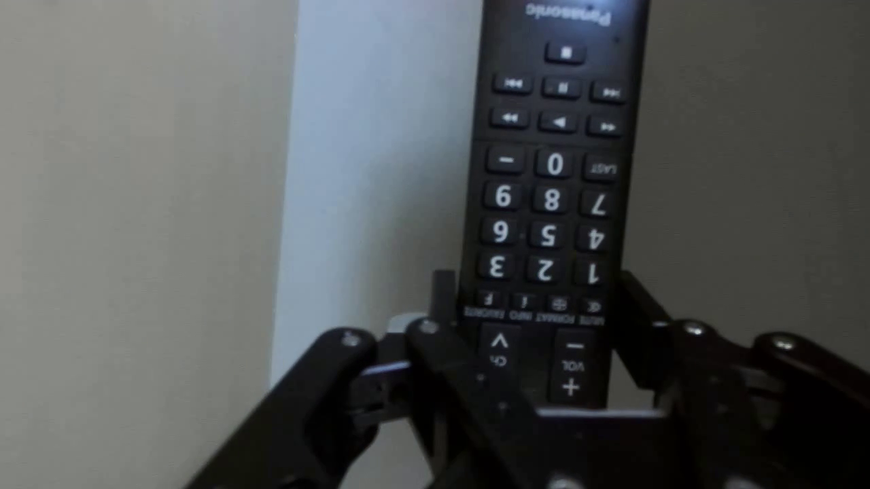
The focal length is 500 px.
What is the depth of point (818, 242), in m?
0.223
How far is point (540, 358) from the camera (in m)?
0.150
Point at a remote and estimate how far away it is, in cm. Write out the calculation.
Position in the image: (560, 65)
Edges: (467, 191), (626, 205)
Size in pixels = √((626 − 467)² + (205 − 191)²) = 160 px
Real size ≈ 4.9 cm
Depth = focal length × real size / size in pixels = 500 × 4.9 / 160 = 15.3 cm
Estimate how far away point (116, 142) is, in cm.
11.8
